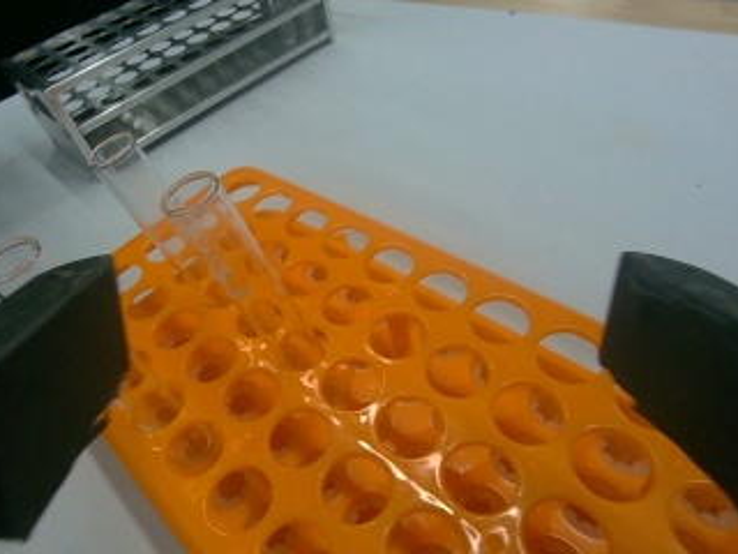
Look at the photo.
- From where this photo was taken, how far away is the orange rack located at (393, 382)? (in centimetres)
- 15.0 centimetres
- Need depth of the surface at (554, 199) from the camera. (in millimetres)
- 265 millimetres
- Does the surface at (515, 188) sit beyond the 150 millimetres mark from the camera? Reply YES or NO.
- YES
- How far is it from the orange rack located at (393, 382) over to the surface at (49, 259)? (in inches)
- 10.2 inches
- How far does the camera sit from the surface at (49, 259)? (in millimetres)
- 298 millimetres
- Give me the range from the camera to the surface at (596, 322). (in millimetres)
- 155 millimetres
